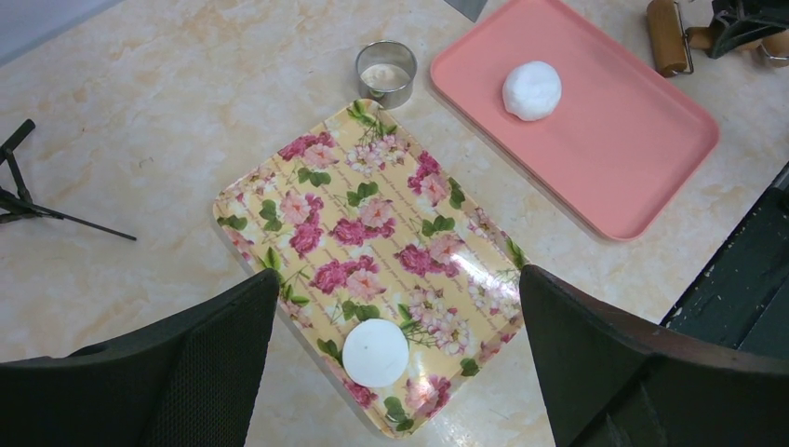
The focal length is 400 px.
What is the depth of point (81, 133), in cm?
43.5
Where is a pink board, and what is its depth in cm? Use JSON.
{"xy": [615, 151], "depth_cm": 46.5}
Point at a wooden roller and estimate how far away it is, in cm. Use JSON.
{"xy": [666, 36], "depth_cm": 49.7}
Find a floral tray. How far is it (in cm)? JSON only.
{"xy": [349, 214], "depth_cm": 41.8}
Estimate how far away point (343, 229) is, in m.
0.412
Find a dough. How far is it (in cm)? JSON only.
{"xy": [532, 84], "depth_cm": 44.7}
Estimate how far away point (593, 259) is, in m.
0.423
